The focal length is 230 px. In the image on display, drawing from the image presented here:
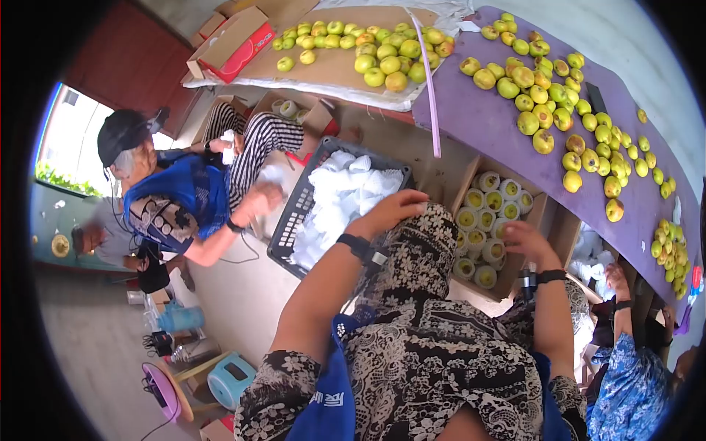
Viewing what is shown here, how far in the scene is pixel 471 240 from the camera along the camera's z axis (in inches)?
28.75

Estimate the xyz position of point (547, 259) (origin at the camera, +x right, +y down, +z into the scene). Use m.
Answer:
(0.375, 0.069, 0.379)

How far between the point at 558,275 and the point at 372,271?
0.407 meters

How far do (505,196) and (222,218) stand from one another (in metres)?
1.035

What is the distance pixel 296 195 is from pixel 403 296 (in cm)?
52.1

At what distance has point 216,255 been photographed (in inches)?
23.02

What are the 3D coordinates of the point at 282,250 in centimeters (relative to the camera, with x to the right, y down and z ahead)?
(-34.3, 8.3, 79.5)

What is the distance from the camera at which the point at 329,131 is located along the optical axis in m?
0.977

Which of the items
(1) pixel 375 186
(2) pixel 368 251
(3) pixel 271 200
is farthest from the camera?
(1) pixel 375 186

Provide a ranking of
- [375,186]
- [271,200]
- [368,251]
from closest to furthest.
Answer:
[368,251]
[271,200]
[375,186]

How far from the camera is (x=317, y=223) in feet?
2.782

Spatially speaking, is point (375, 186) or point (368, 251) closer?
point (368, 251)

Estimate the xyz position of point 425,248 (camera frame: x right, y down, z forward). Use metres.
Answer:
(0.102, 0.041, 0.437)

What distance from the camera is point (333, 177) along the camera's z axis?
776mm

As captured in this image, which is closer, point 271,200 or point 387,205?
point 387,205

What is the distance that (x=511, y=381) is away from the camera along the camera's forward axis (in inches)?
7.00

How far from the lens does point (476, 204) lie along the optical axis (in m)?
0.721

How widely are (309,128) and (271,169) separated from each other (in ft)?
1.215

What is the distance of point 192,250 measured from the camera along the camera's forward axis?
0.533m

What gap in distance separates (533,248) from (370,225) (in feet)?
1.218

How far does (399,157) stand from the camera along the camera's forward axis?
959 millimetres

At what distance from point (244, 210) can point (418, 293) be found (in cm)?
50.9
